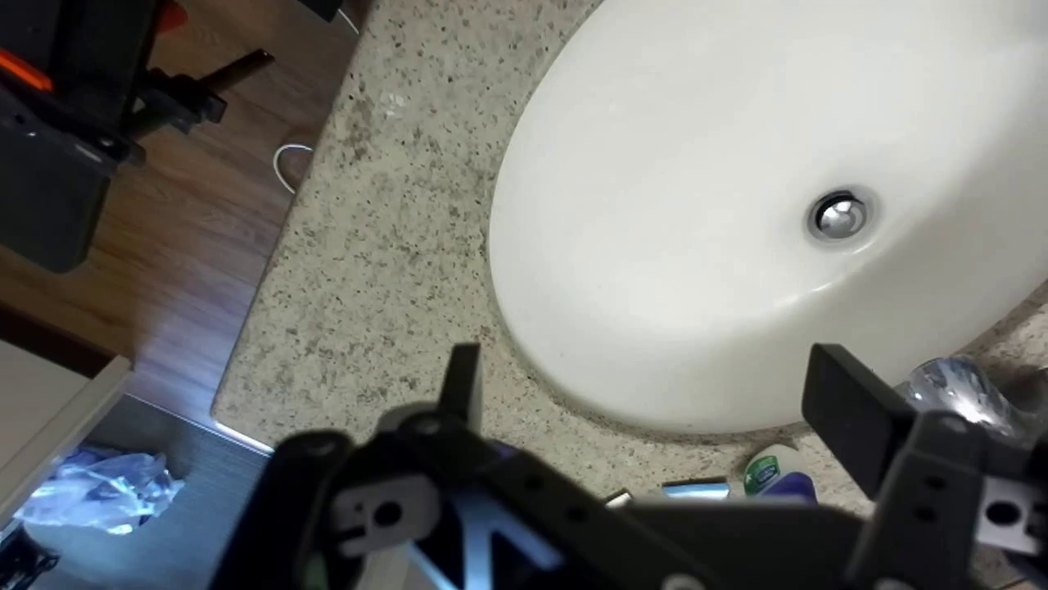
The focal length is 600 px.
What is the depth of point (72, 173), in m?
0.457
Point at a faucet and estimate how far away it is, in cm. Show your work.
Position in the image: (953, 388)
Opposite edges: (910, 373), (1017, 410)
Apparent size = sqrt((1017 - 910)^2 + (410 - 373)^2) = 113 px
Actual size ≈ 6.4 cm
Depth = focal length * actual size / apparent size = 600 * 6.4 / 113 = 34.0 cm
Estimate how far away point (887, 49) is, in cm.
38.7
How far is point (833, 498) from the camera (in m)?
0.499
